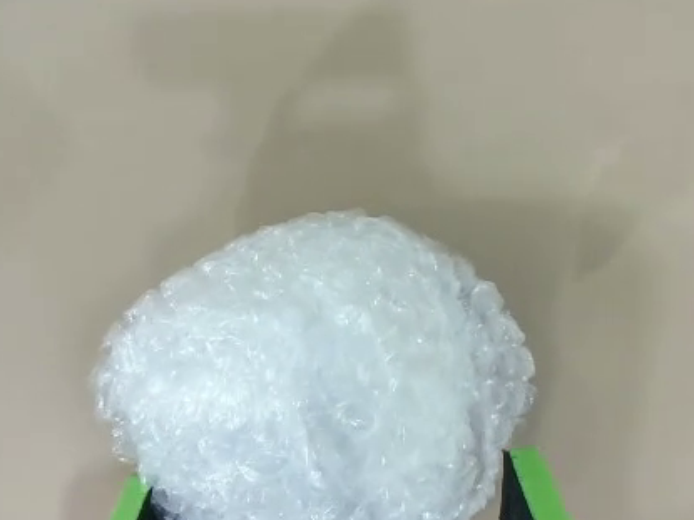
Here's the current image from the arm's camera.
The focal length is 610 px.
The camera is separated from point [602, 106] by 175 mm.
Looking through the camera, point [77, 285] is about 188 mm away.
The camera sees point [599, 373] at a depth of 201 mm.
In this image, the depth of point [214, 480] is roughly 116 mm.
